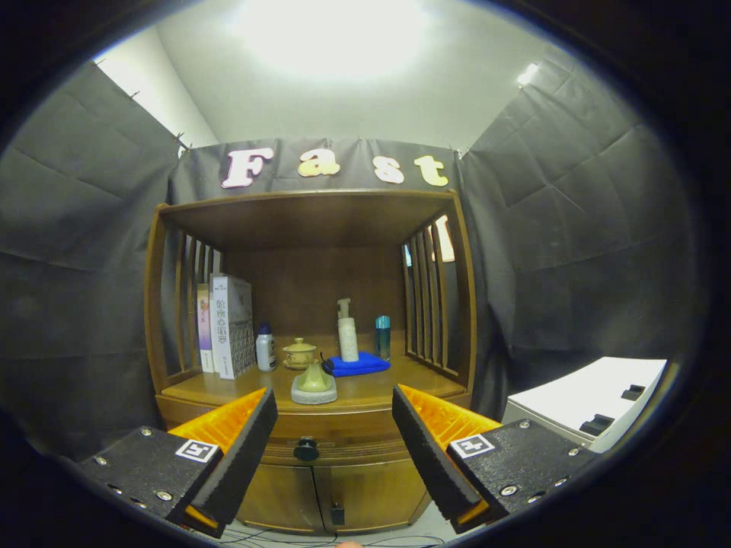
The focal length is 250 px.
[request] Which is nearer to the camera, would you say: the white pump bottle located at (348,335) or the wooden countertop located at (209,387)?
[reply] the wooden countertop
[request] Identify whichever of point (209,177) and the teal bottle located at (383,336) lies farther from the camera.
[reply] point (209,177)
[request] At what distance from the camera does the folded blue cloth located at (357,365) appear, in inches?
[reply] 20.5 in
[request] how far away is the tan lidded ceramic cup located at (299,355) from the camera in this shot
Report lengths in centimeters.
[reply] 53.4 cm
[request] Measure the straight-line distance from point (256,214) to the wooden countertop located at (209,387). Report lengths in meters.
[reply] 0.400 m
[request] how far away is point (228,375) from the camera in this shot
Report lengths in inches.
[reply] 16.5 in
